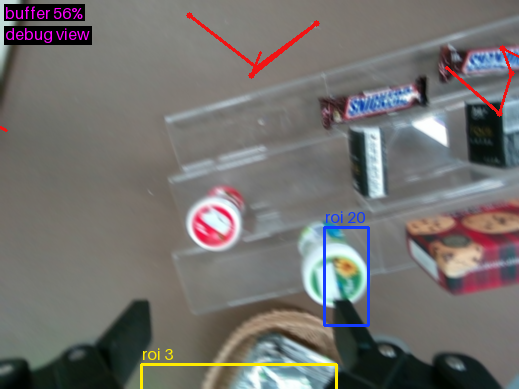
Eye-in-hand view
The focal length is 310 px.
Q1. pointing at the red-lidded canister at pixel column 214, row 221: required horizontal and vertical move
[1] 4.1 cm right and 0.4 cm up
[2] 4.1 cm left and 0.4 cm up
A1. 2

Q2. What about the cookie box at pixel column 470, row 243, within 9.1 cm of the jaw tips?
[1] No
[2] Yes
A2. 1

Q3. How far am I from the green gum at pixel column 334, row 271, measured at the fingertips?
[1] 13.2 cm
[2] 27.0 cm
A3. 1

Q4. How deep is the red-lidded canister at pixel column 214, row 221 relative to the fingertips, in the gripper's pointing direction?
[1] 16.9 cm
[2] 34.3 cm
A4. 1

